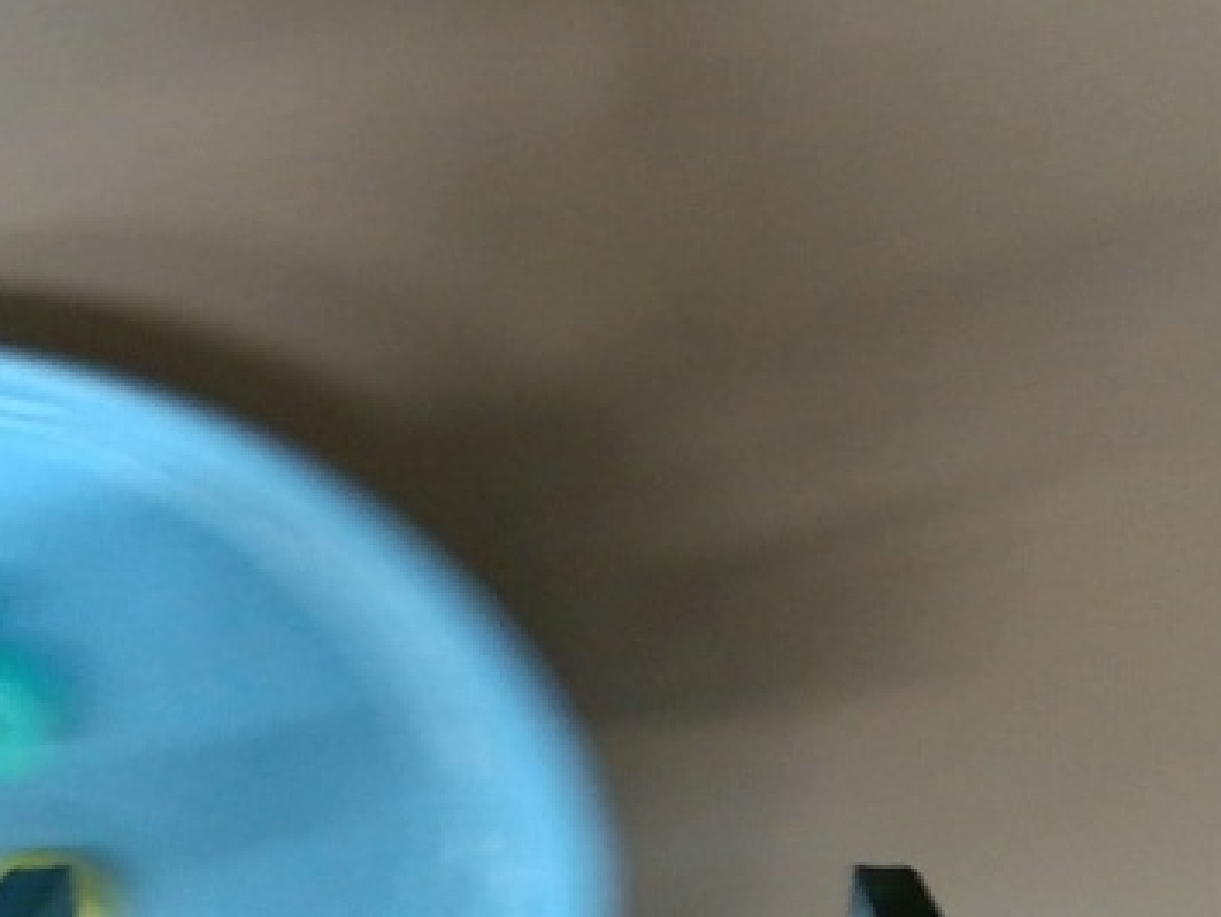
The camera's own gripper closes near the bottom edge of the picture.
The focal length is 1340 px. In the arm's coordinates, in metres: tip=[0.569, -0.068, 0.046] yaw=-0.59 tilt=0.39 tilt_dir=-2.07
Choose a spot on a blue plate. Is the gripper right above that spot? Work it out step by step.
Blue plate: at (439, 694)
Where the gripper would land: (471, 707)
Offset right in the image ≈ -0.004 m
Offset up in the image ≈ -0.001 m
Image right, in the arm's axes = (cos(yaw), sin(yaw)) = (cos(-0.59), sin(-0.59)) = (0.831, -0.556)
Image up, in the arm's axes = (-sin(yaw), cos(yaw)) = (0.556, 0.831)
Move = offset right × image right + offset up × image up = -0.004 × (0.831, -0.556) + (-0.001) × (0.556, 0.831) = (-0.004, 0.001) m
Goal = tip + move = (0.569, -0.068) + (-0.004, 0.001) = (0.565, -0.067) m
Distance to move = √((-0.004)² + 0.001²) = 0.004 m
Lined up (within 0.02 m)? 0.004 < 0.02, so yes
